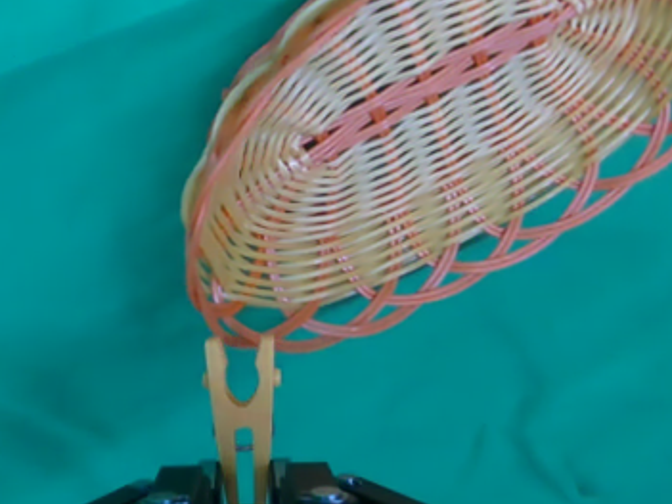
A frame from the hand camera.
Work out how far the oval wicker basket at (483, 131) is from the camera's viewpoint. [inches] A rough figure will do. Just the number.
13

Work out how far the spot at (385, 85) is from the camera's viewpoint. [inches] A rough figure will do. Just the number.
11

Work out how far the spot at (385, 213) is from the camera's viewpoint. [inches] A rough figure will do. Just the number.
13

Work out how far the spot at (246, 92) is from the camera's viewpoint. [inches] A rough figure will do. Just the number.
9

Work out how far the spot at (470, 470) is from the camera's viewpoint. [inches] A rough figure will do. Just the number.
22

